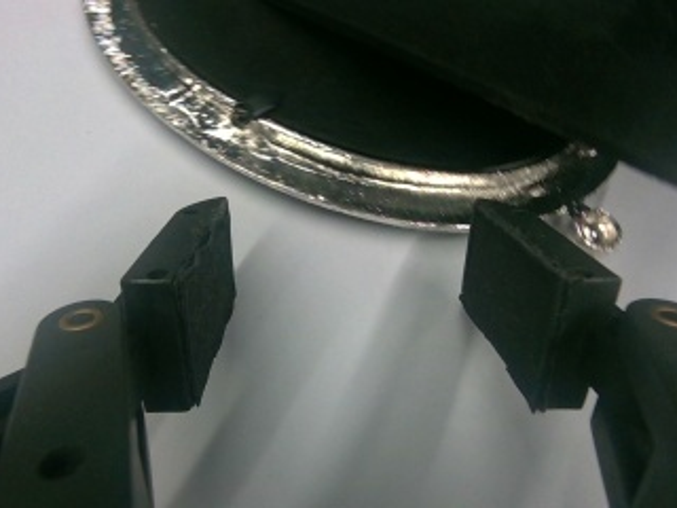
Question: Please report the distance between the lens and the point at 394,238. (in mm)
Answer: 119 millimeters

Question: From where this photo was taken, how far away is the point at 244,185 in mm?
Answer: 120 millimeters

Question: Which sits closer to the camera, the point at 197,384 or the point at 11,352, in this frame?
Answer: the point at 197,384

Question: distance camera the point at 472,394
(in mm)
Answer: 103 millimeters

